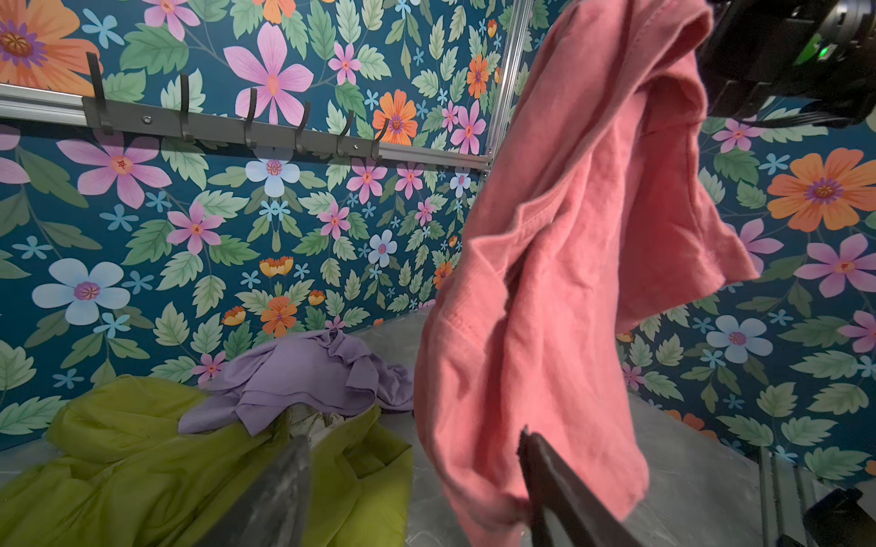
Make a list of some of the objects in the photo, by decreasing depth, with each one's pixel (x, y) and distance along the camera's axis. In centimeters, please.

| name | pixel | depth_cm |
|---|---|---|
| purple cloth garment | [332, 371] | 46.7 |
| olive green cloth | [362, 471] | 40.0 |
| black hook rack | [100, 98] | 32.6 |
| olive green cloth | [126, 477] | 31.0 |

